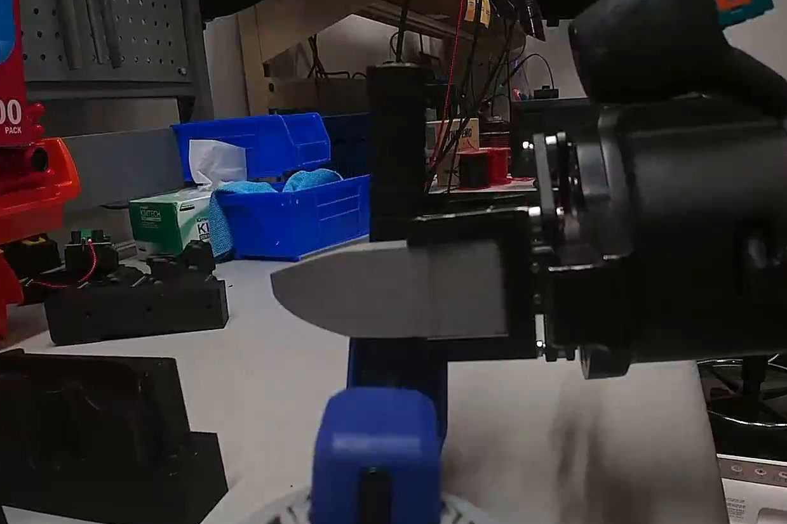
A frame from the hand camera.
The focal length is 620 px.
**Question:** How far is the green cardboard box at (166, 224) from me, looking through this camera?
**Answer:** Estimated at 69.2 centimeters.

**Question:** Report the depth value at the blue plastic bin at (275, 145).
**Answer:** 76.6 centimeters or so.

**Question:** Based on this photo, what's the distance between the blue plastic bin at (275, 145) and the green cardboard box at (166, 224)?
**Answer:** Approximately 17.6 centimeters.

